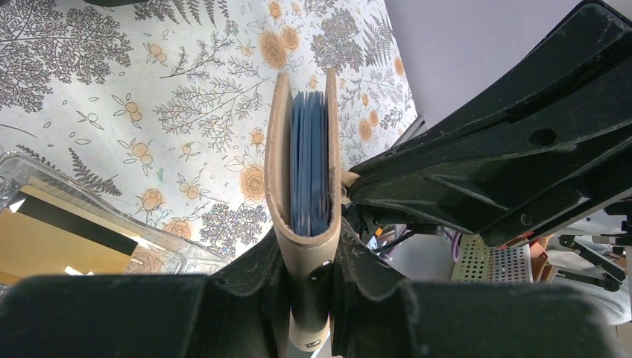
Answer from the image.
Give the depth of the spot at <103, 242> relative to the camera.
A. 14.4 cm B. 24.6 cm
B. 24.6 cm
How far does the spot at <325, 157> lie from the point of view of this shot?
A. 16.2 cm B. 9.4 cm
B. 9.4 cm
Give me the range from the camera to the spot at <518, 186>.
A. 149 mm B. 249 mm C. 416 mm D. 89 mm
A. 149 mm
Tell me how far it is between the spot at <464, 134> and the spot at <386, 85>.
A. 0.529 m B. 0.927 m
A. 0.529 m
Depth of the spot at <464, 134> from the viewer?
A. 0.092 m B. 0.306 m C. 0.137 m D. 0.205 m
C. 0.137 m
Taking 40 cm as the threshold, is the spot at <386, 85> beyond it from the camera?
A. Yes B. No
A. Yes
